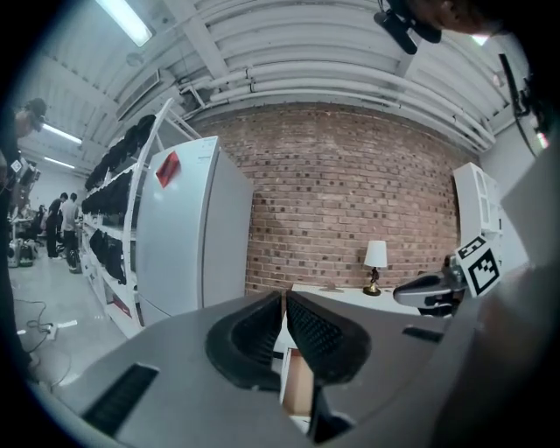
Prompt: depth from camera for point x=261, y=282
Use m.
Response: 1.019 m or so.

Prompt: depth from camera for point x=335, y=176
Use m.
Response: 0.999 m or so.

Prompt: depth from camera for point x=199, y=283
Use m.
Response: 0.474 m or so.

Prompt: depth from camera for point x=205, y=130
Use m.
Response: 1.295 m or so.

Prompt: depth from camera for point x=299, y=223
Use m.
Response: 1.014 m or so.

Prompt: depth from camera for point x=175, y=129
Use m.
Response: 0.734 m or so.

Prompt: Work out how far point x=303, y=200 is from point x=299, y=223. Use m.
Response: Around 0.184 m.

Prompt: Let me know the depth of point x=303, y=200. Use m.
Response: Depth: 1.025 m.

